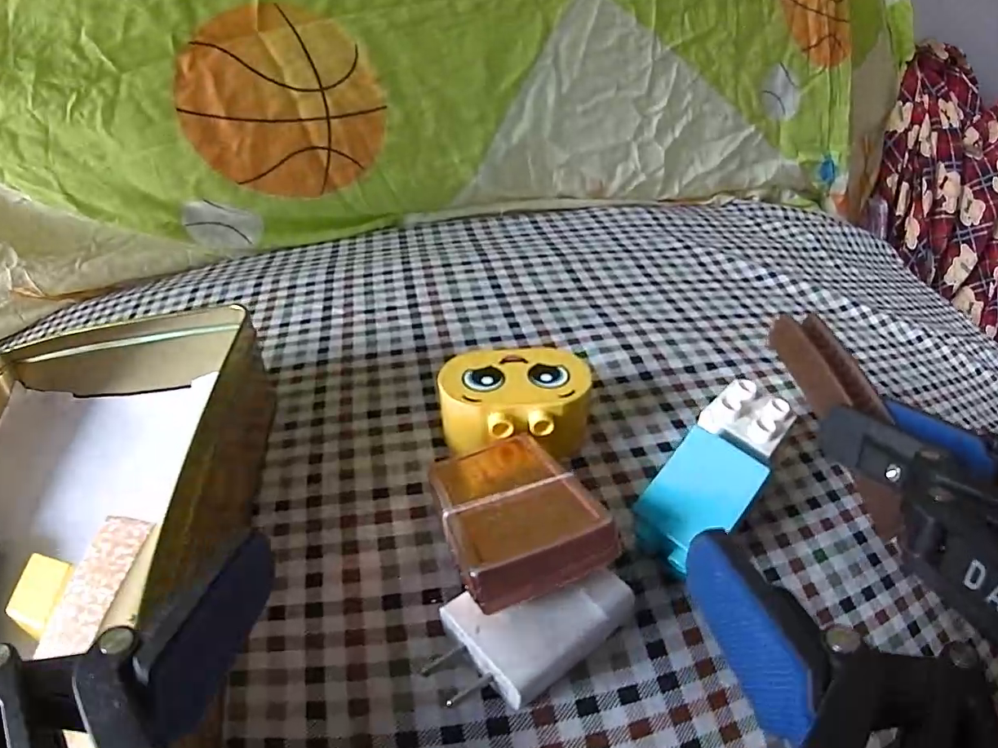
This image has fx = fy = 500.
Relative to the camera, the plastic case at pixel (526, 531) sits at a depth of 13.3 centimeters.
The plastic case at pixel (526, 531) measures 4.3 centimeters across.
